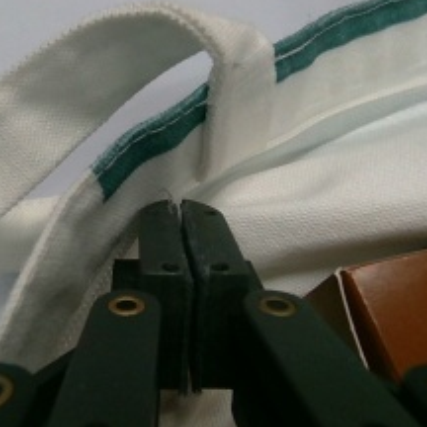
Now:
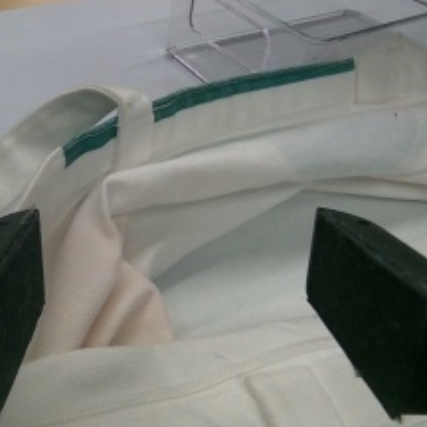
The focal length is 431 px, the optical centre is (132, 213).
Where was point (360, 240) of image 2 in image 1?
on the gripper
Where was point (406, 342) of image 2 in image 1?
on the gripper
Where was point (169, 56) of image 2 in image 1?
out of view
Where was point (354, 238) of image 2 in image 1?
on the gripper
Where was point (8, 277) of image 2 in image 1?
on the gripper
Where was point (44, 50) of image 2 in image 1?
out of view
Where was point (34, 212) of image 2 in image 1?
on the gripper
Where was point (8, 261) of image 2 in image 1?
on the gripper
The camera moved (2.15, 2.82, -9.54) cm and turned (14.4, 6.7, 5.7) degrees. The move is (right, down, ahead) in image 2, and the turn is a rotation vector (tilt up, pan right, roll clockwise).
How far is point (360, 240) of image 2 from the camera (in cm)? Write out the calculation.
In image 1: it moves with the camera, so can't triangulate
Estimated depth: about 8.6 cm
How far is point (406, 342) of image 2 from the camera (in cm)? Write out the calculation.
In image 1: it moves with the camera, so can't triangulate
Estimated depth: about 7.2 cm
